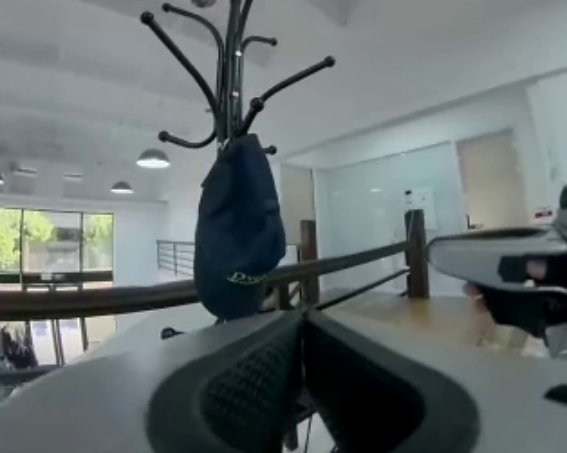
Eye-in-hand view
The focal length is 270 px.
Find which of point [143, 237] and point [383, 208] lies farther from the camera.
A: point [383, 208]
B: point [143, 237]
B
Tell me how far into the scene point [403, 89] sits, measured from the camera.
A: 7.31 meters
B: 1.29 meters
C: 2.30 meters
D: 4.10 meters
C
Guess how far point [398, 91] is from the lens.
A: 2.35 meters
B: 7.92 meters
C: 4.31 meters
A
